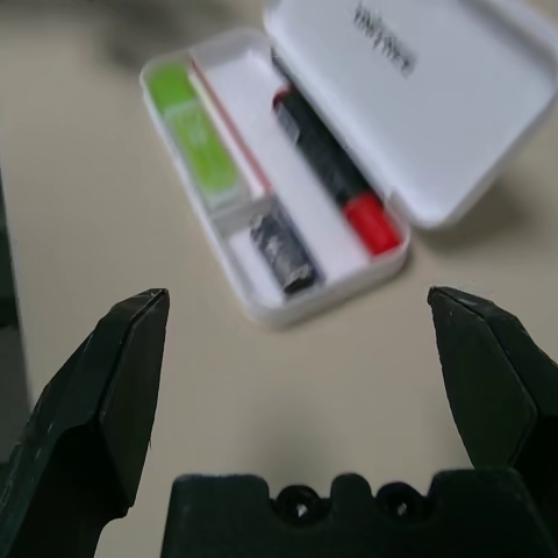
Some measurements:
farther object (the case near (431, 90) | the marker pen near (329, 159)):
marker pen
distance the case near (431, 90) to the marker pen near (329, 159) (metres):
0.057
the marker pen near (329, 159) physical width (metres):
0.018
